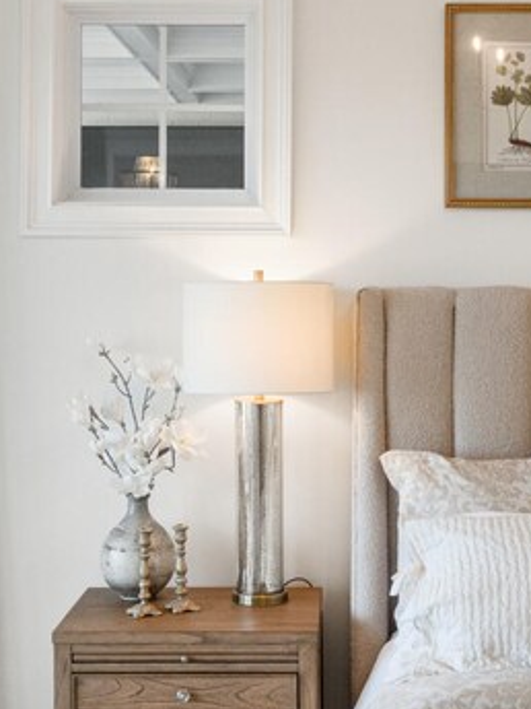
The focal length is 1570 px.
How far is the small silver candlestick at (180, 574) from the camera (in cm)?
380.1
